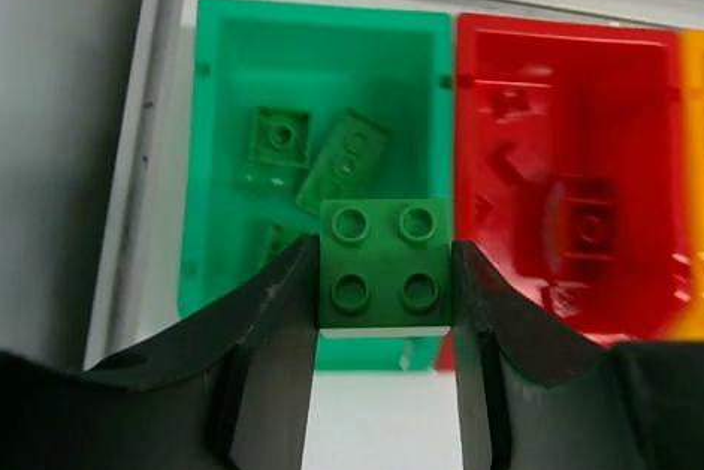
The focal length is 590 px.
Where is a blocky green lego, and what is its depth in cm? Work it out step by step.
Pixel: (349, 159)
Edges: (320, 154), (367, 180)
Size in the image = √((367 - 320)² + (180 - 154)²) = 54 px
Physical size ≈ 3.0 cm
Distance from the camera = focal length · physical size / size in the image = 590 · 3.0 / 54 = 32.8 cm
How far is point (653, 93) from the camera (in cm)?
30.0
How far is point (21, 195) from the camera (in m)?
0.32
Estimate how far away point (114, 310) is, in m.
0.34
